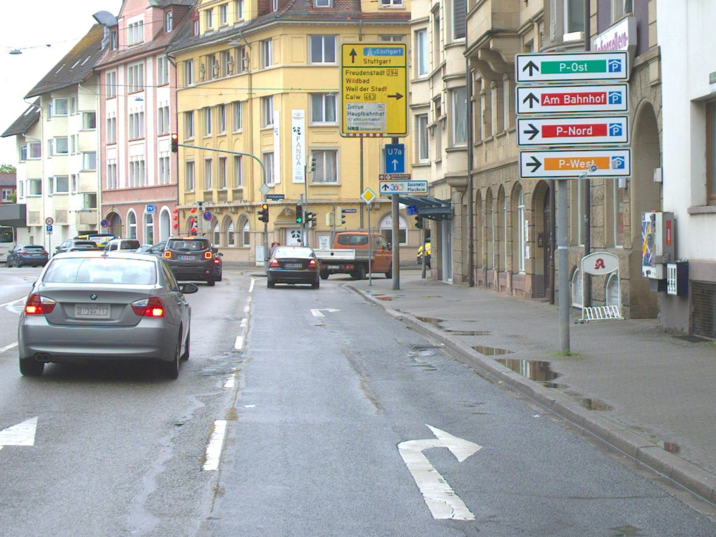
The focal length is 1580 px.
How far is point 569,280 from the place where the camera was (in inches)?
1340

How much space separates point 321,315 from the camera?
31.3 meters

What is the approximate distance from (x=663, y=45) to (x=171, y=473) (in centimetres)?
1697

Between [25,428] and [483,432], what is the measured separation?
12.5 feet

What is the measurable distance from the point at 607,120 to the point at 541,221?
55.9ft

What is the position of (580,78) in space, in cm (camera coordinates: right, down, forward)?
(295, -251, 2093)

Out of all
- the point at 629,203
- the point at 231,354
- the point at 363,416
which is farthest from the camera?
the point at 629,203

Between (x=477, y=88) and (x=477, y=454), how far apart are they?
130 feet

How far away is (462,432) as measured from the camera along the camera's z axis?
1326 centimetres

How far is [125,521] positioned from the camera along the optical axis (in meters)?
8.78

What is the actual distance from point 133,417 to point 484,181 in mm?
35024

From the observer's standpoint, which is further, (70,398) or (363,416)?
(70,398)

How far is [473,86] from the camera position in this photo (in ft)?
164

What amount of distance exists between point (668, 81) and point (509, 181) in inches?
716

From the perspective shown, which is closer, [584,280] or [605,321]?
[605,321]

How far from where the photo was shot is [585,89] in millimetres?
20919

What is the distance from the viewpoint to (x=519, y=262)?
4314cm

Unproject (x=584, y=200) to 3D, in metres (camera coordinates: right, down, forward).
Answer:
(4.71, -1.40, 32.69)

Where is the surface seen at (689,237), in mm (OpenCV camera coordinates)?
(5061, -468, 24037)

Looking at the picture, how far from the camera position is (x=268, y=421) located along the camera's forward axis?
44.3ft

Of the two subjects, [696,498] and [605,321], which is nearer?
[696,498]

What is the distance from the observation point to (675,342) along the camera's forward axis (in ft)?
71.6

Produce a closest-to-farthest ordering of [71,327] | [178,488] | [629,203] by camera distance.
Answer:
[178,488]
[71,327]
[629,203]
